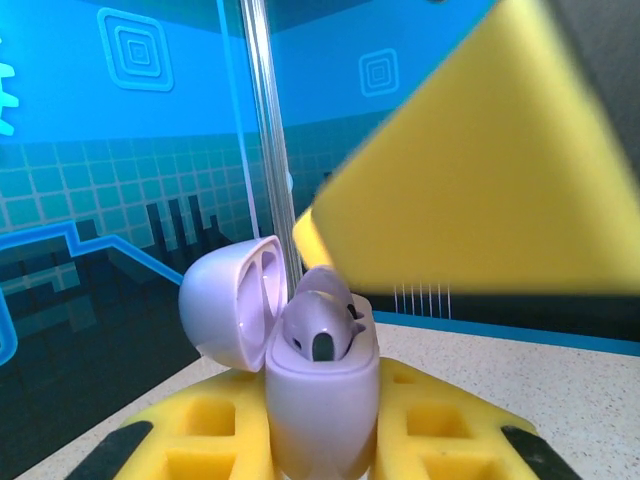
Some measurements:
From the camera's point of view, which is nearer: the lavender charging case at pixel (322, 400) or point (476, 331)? the lavender charging case at pixel (322, 400)
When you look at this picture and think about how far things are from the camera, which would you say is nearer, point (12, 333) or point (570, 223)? point (570, 223)
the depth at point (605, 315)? 62.2 cm
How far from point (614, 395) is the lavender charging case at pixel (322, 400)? 59.0 cm
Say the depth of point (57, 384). 51.9 cm
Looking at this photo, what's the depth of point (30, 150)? 49.4 cm
